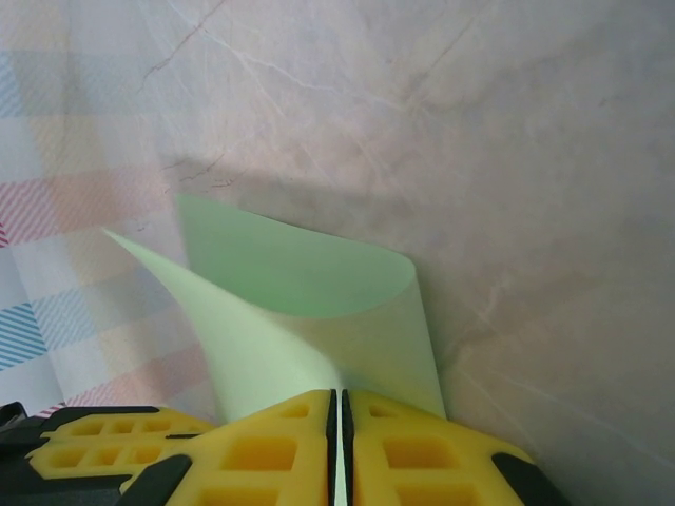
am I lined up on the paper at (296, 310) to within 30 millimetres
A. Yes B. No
A. Yes

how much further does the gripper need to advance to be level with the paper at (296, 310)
0.016 metres

